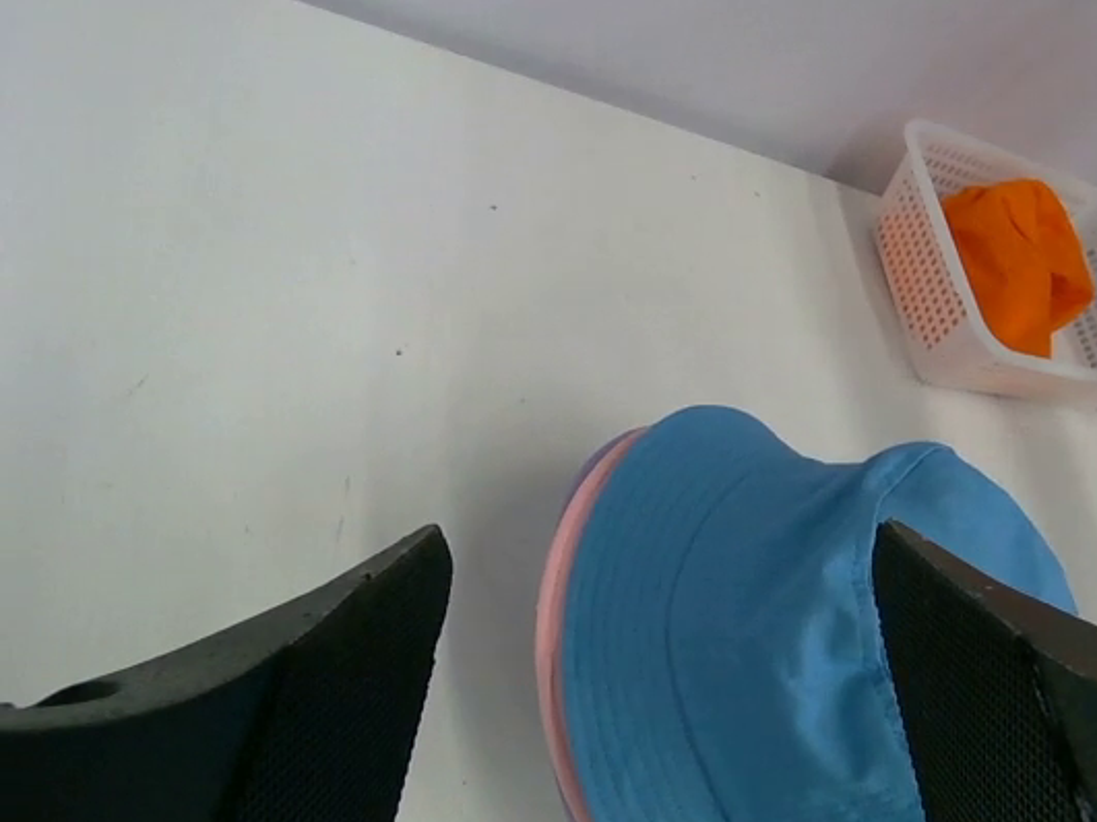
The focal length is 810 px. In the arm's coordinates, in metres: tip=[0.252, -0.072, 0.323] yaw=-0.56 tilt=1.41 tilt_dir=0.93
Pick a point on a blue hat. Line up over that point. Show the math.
Blue hat: pixel (732, 715)
Spot straight below the gripper: (368, 760)
Error right in the picture ≈ 0.095 m
Error up in the picture ≈ -0.002 m
Picture right, in the arm's axes = (cos(yaw), sin(yaw)) = (cos(-0.56), sin(-0.56)) = (0.847, -0.531)
Picture up, in the arm's axes = (-sin(yaw), cos(yaw)) = (0.531, 0.847)
Move = error right × picture right + error up × picture up = 0.095 × (0.847, -0.531) + (-0.002) × (0.531, 0.847) = (0.079, -0.052) m
Goal = tip + move = (0.252, -0.072) + (0.079, -0.052) = (0.331, -0.124) m
Distance to move = √(0.079² + (-0.052)²) = 0.095 m
Lined up already (within 0.02 m)? 0.095 ≥ 0.02, so no
